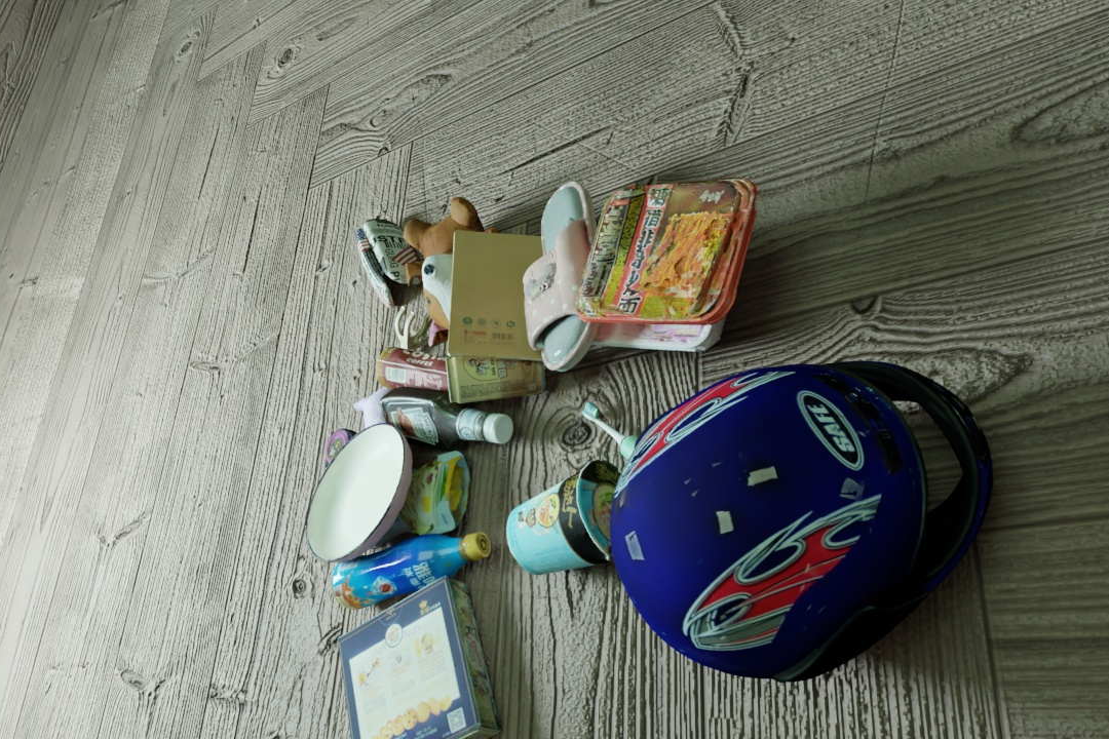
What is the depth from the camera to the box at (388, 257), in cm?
142.8
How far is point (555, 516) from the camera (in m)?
0.942
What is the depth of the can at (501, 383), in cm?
114.3
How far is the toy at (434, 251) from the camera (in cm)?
126.8
